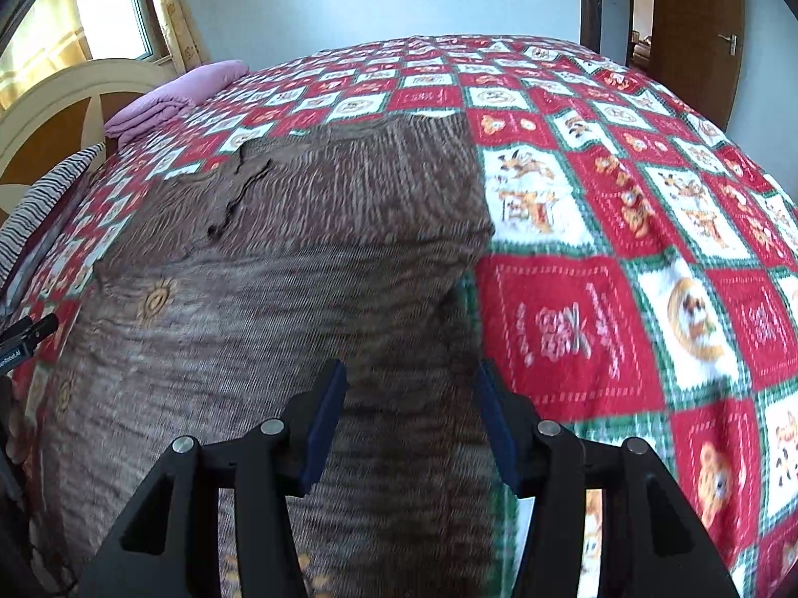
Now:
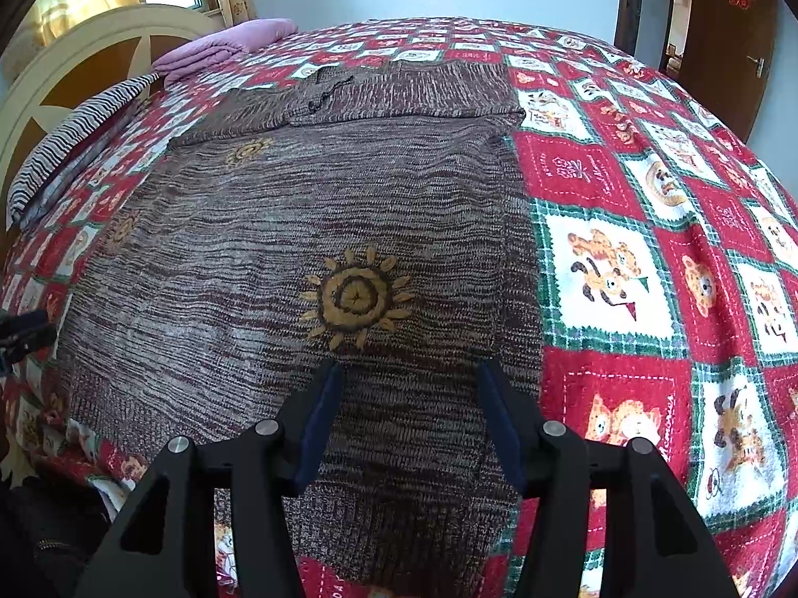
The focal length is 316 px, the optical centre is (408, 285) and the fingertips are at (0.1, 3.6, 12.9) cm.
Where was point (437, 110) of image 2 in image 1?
[364, 234]
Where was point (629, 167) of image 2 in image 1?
[645, 291]
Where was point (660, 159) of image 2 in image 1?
[683, 259]
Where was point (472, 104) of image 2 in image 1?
[416, 209]
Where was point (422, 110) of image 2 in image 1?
[343, 234]
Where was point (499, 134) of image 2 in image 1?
[453, 286]
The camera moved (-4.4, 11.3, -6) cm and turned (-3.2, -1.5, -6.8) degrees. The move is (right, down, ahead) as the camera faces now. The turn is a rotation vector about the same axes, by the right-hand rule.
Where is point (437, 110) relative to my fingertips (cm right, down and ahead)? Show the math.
Match in image 1: (364, 234)
Lens distortion: too large to triangulate
Depth ≈ 25.0 cm
Right of the camera ≈ 2.6 cm
Down from the camera ≈ -15.6 cm
Offset = (right, down, depth) − fingertips = (2.6, -15.6, 25.0) − (0.1, 3.6, 12.9) = (2.5, -19.2, 12.1) cm
Would the fingertips close on that exact spot? no
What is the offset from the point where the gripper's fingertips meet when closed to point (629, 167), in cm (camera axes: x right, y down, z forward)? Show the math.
Match in image 1: (645, 291)
Lens distortion: too large to triangulate
Depth ≈ 20.6 cm
Right of the camera ≈ 18.9 cm
Down from the camera ≈ -10.0 cm
Offset = (right, down, depth) − fingertips = (18.9, -10.0, 20.6) − (0.1, 3.6, 12.9) = (18.8, -13.6, 7.7) cm
Would the fingertips close on that exact spot? no
